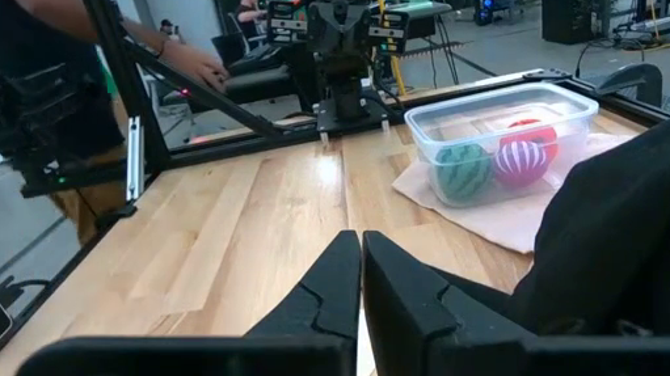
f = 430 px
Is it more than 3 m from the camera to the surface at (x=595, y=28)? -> Yes.
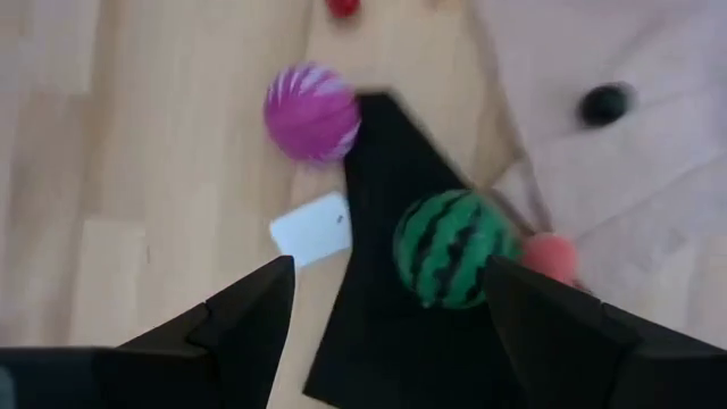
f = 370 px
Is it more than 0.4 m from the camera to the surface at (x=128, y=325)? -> No.
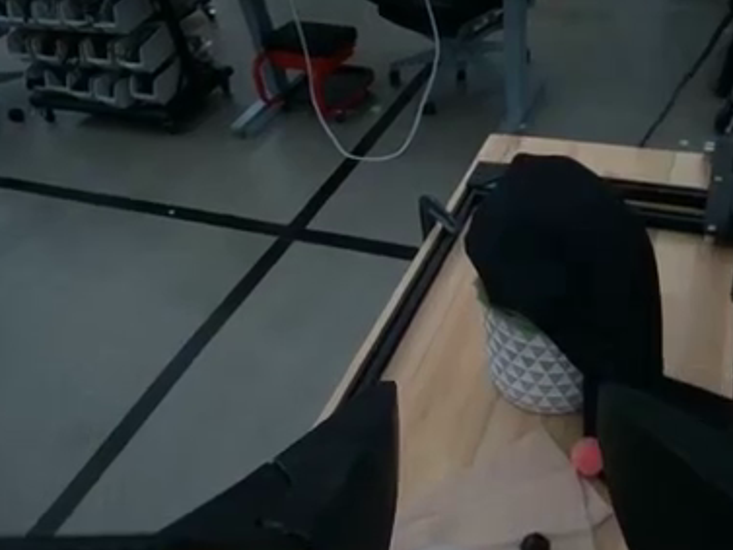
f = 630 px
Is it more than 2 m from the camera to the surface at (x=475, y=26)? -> Yes.
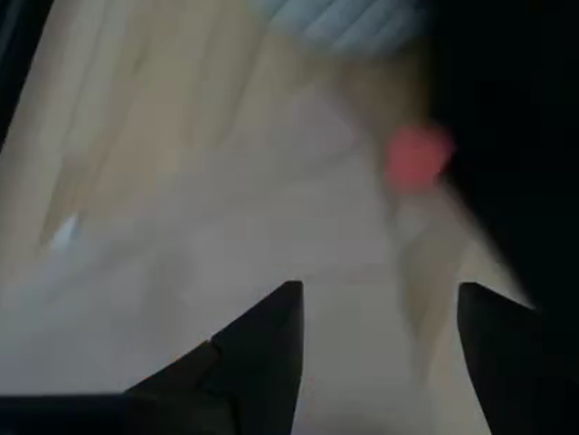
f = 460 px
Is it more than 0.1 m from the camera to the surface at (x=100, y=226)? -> Yes.
